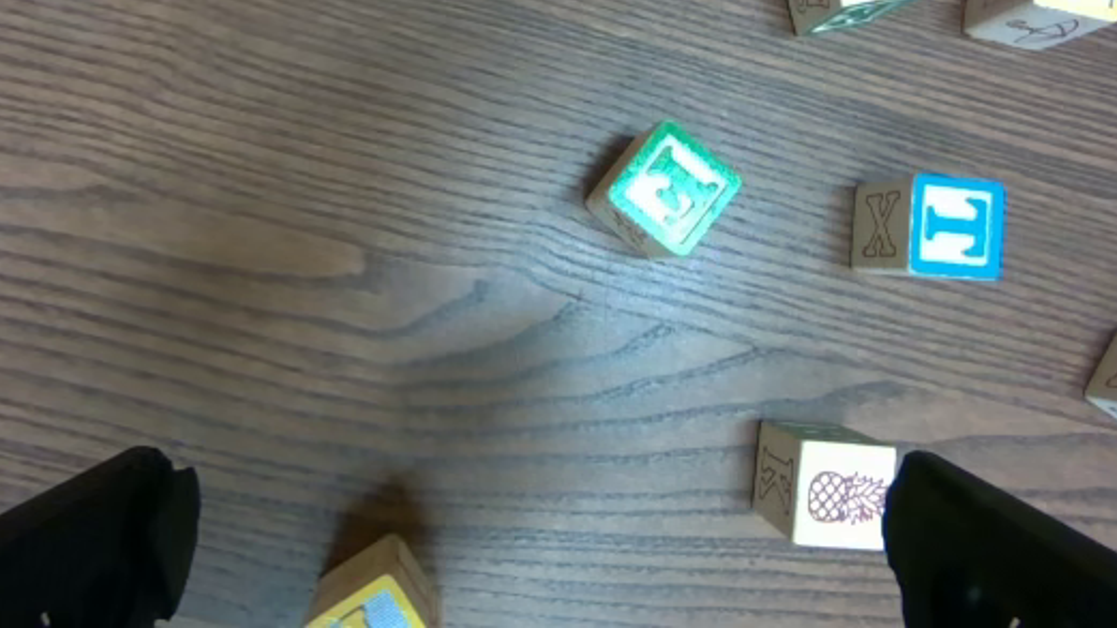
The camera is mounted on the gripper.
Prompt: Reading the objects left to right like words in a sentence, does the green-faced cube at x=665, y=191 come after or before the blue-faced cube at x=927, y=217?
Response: Before.

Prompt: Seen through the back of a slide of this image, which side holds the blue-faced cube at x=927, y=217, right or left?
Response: Left.

